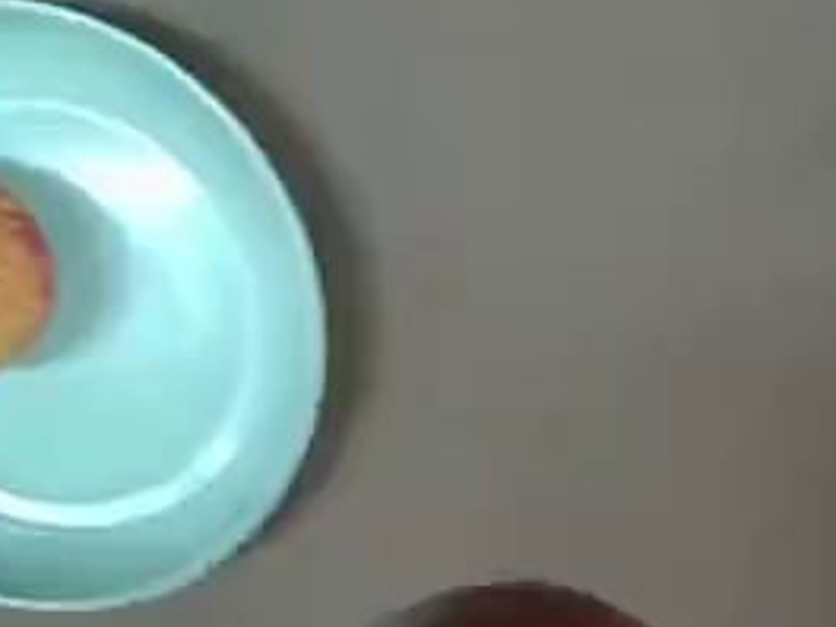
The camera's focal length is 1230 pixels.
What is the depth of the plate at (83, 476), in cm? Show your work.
True size: about 19.9 cm
Edges: (19, 1), (19, 606)
Size in the image = 606 - 1 = 605 px
Depth = focal length * true size / size in the image = 1230 * 19.9 / 605 = 40.5 cm
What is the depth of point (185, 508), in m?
0.421
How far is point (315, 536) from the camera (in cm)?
43.3
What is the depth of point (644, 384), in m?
0.412
